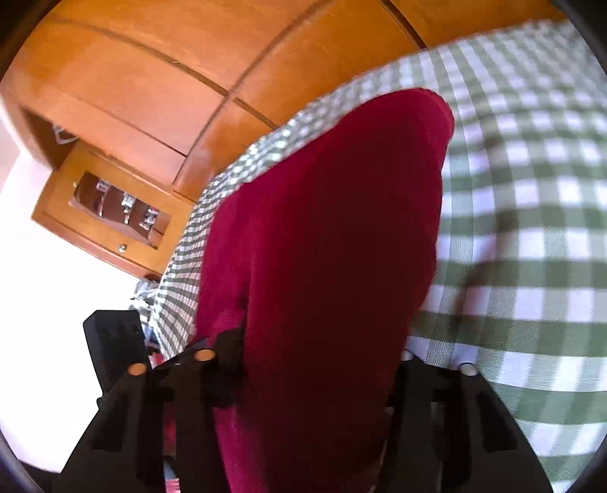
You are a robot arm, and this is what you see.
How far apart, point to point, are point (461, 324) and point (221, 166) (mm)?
I get 800 millimetres.
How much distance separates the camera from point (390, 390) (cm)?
I'd estimate 7.2 centimetres.
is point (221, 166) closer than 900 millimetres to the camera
Yep.
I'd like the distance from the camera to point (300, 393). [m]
About 0.071 metres.
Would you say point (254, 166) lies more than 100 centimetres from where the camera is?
Nope.
